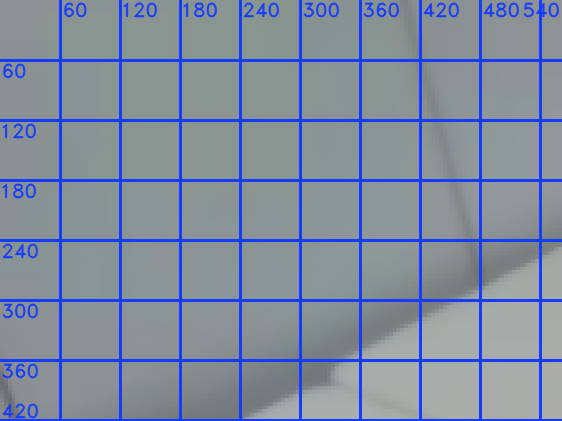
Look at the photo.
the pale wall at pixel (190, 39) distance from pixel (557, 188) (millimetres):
365
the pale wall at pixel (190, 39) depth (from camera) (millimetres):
870
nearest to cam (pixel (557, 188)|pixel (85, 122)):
pixel (85, 122)
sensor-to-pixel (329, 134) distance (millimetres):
934
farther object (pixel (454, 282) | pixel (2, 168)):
pixel (454, 282)
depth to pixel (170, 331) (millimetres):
892
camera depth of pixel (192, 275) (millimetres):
894
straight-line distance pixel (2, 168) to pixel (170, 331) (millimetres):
182
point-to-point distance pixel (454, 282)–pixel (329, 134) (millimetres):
176
